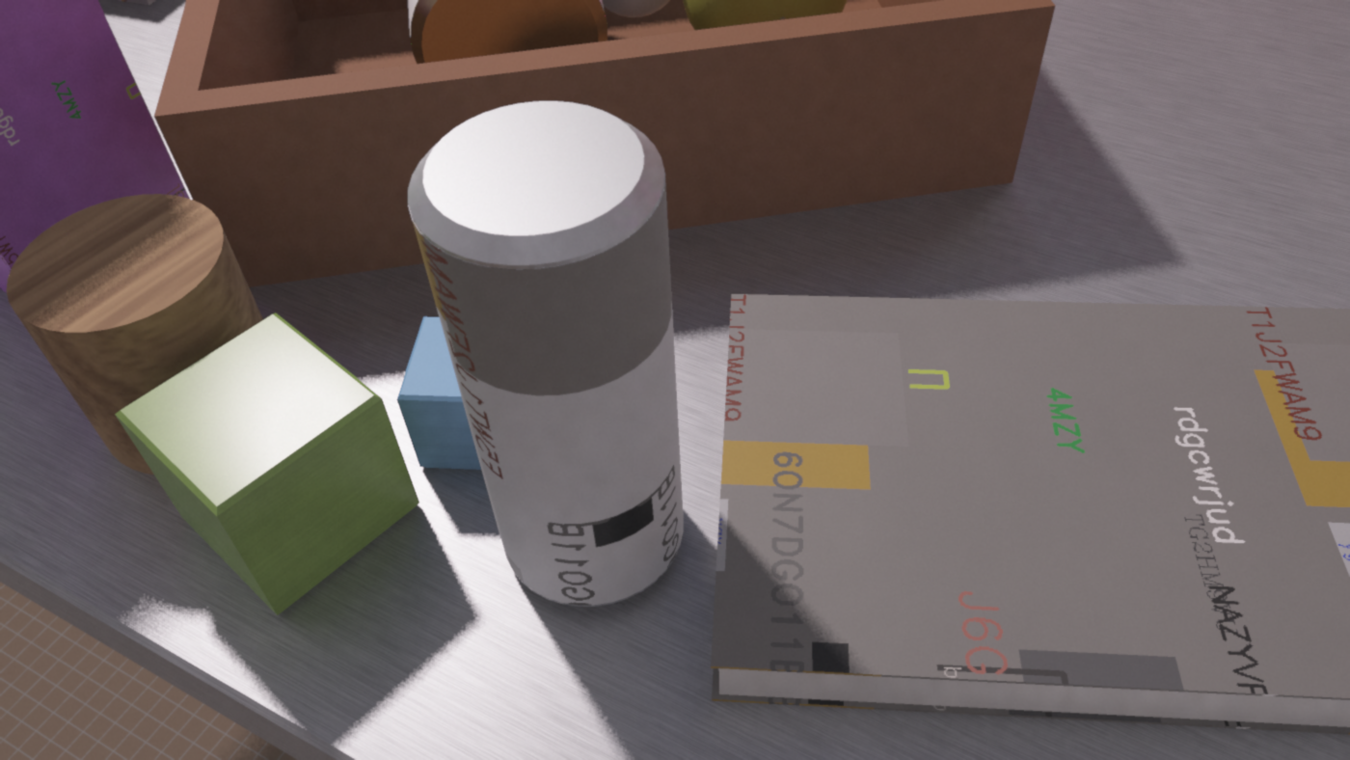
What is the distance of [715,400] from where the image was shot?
0.352 metres

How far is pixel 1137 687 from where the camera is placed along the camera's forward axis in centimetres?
26.0

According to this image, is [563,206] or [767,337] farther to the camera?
[767,337]

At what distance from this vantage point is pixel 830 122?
0.387 meters

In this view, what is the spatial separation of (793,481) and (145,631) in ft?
0.614

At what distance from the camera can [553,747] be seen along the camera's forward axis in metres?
0.275

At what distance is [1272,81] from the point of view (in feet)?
1.518

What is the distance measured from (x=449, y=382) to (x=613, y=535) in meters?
0.075

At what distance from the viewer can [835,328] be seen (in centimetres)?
34.5

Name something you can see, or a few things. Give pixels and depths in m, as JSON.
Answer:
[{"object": "book", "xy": [1037, 510], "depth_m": 0.295}, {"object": "cylinder", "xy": [129, 302], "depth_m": 0.299}]

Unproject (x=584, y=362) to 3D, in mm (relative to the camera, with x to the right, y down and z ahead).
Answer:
(-19, -4, 226)

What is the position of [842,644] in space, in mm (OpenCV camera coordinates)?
(42, 67, 270)

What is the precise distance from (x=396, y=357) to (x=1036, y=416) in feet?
0.690

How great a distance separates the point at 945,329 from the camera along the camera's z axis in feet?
1.127

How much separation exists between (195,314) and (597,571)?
13.7 centimetres

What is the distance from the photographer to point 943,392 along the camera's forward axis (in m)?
0.326

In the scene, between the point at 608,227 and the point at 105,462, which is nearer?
the point at 608,227

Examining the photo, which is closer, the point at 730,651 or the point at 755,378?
the point at 730,651
